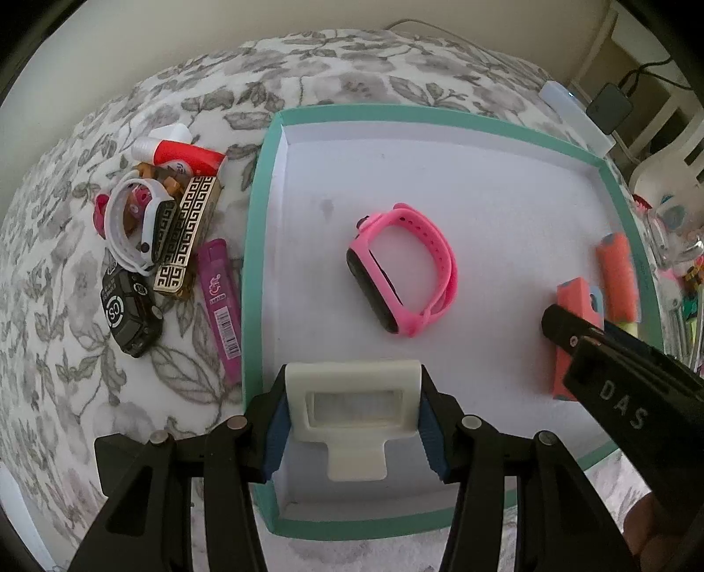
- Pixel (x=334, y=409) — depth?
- 0.110 m.
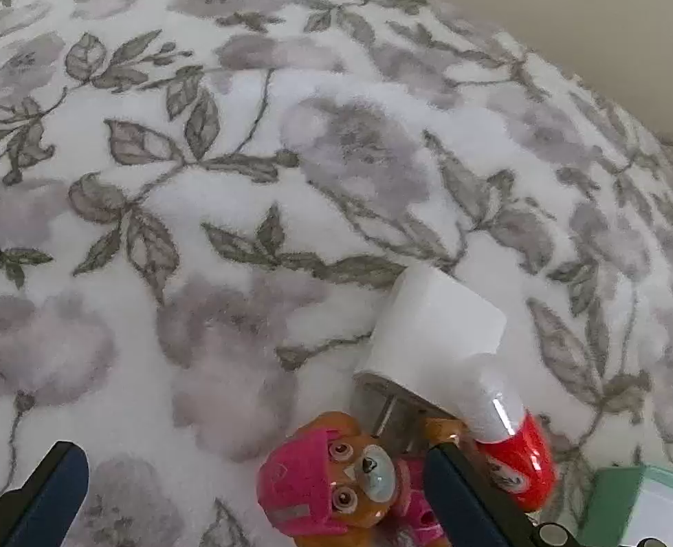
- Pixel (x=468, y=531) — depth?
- 0.082 m.
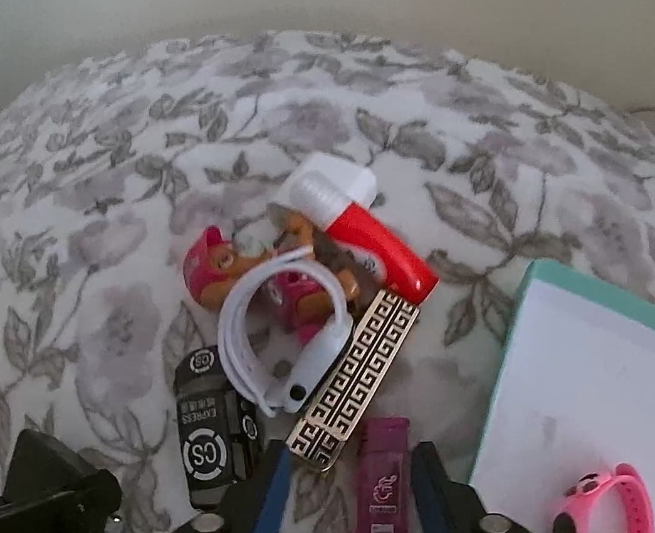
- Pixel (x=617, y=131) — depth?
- 0.262 m.
